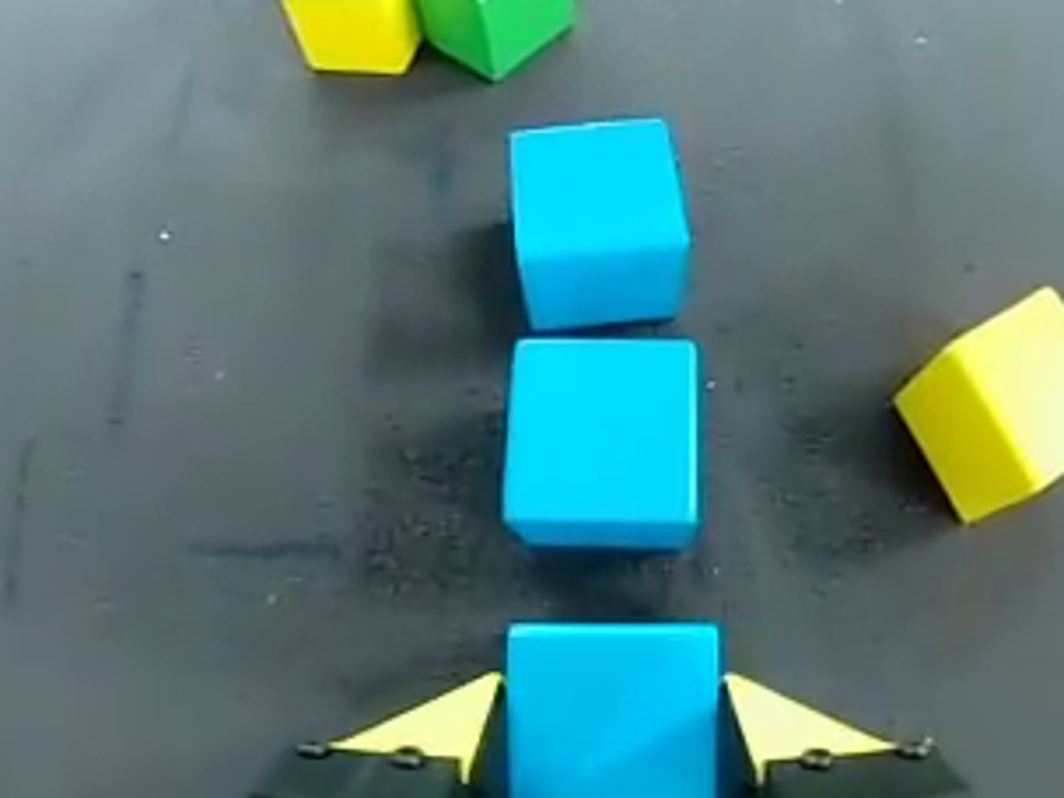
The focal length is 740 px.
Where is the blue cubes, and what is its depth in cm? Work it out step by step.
Location: (603, 439)
Edges: (505, 444), (698, 444)
Span in the image = 698 - 505 = 193 px
Real span: about 3.0 cm
Distance = focal length * real span / span in the image = 740 * 3.0 / 193 = 11.5 cm
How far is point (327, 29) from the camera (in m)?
0.163
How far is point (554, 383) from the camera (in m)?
0.118
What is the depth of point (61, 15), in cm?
20.2
